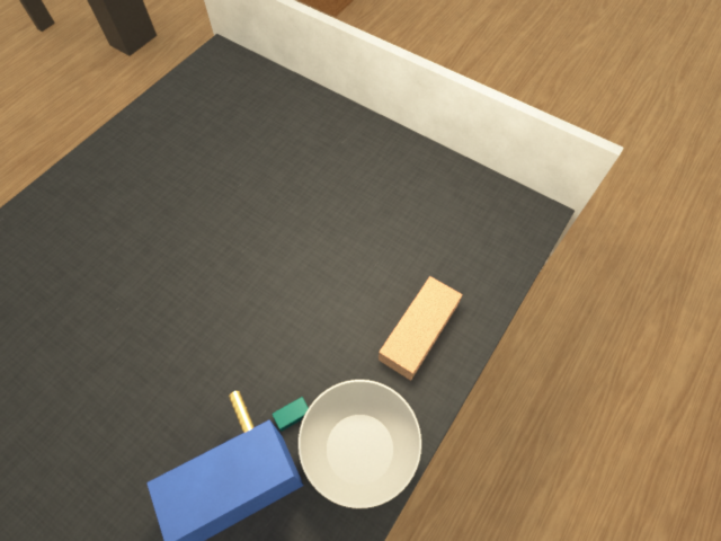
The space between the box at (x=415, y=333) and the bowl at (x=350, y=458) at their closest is 0.052 m.
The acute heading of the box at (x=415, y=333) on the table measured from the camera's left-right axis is 56 deg.
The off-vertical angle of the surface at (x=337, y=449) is 90 deg.
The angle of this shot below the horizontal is 62 deg.
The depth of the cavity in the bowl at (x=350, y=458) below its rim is 0.071 m.
